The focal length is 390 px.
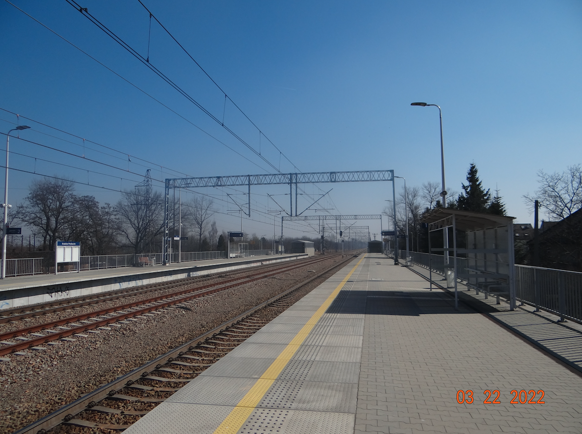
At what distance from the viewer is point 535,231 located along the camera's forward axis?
907 inches

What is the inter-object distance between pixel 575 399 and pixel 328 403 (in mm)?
2879

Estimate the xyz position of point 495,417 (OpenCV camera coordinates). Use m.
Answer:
(2.15, 2.10, 4.07)

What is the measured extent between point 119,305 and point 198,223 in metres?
55.9

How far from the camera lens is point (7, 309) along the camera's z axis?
1306cm

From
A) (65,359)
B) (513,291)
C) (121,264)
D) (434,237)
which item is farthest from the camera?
(434,237)

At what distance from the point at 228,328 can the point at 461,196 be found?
38210 millimetres

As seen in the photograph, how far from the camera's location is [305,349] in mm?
6863

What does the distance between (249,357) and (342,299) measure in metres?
7.37

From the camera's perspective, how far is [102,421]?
4.40 metres

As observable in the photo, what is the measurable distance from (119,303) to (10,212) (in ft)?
90.5

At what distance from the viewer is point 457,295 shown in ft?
40.8

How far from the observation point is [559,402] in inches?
174

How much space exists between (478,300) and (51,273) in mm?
23670

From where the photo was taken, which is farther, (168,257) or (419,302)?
(168,257)

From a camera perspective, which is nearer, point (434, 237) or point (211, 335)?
point (211, 335)

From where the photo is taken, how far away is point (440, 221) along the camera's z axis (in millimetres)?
14109

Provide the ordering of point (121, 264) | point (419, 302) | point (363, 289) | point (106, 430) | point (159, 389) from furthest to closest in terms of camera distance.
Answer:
point (121, 264)
point (363, 289)
point (419, 302)
point (159, 389)
point (106, 430)

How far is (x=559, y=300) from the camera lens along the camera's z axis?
8.57 metres

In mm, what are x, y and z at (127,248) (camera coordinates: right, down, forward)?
(-20623, 3979, 48812)

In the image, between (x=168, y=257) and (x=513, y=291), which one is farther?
(x=168, y=257)

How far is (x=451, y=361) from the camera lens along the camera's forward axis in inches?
235

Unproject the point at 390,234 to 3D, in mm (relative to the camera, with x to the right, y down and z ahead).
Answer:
(11821, 2032, 46000)
